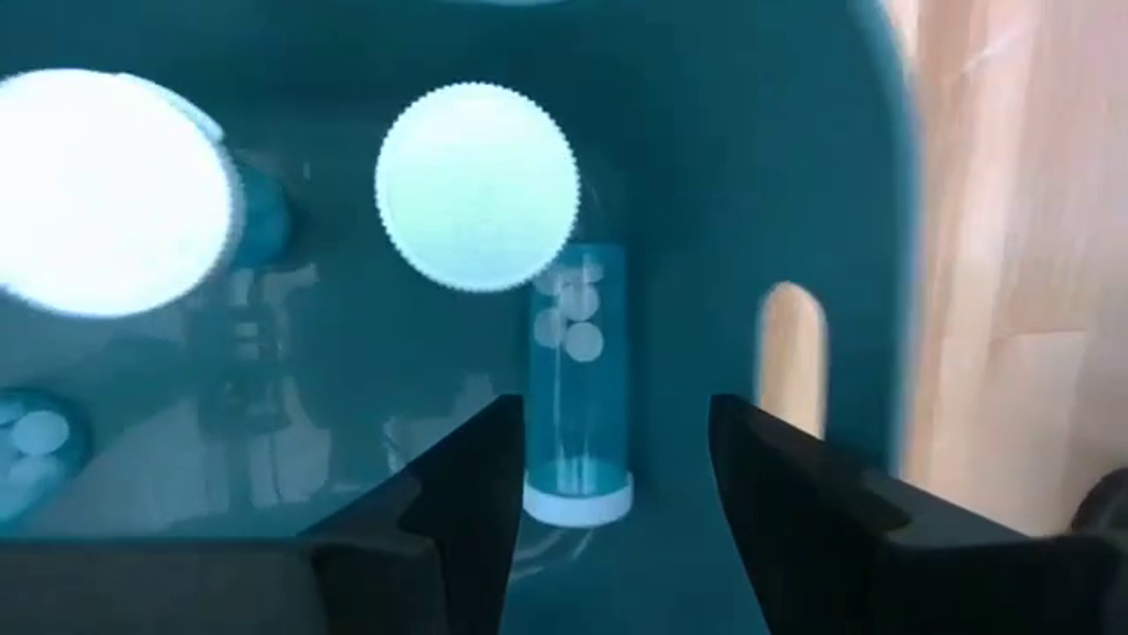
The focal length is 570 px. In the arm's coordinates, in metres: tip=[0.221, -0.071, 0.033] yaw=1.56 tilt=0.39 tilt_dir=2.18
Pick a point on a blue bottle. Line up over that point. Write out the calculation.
Blue bottle: at (577, 477)
Where the gripper would land: (600, 407)
Offset right in the image: about -0.005 m
Offset up in the image: about -0.014 m
Image right, in the arm's axes = (cos(yaw), sin(yaw)) = (cos(1.56), sin(1.56)) = (0.011, 1.000)
Image up, in the arm's axes = (-sin(yaw), cos(yaw)) = (-1.000, 0.011)
Move = offset right * image right + offset up * image up = -0.005 * (0.011, 1.000) + (-0.014) * (-1.000, 0.011) = (0.014, -0.005) m
New position = tip + move = (0.221, -0.071) + (0.014, -0.005) = (0.235, -0.076) m
Length of the move = sqrt(0.014^2 + (-0.005)^2) = 0.015 m
Lined up before the move (within 0.02 m)? 0.015 < 0.02, so yes
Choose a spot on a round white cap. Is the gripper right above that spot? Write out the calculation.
Round white cap: at (118, 191)
Where the gripper would land: (600, 407)
Offset right in the image: about -0.068 m
Offset up in the image: about 0.039 m
Image right, in the arm's axes = (cos(yaw), sin(yaw)) = (cos(1.56), sin(1.56)) = (0.011, 1.000)
Image up, in the arm's axes = (-sin(yaw), cos(yaw)) = (-1.000, 0.011)
Move = offset right * image right + offset up * image up = -0.068 * (0.011, 1.000) + 0.039 * (-1.000, 0.011) = (-0.040, -0.068) m
New position = tip + move = (0.221, -0.071) + (-0.040, -0.068) = (0.181, -0.139) m
Length of the move = sqrt((-0.040)^2 + (-0.068)^2) = 0.079 m
Lined up (within 0.02 m)? 0.079 >= 0.02, so no
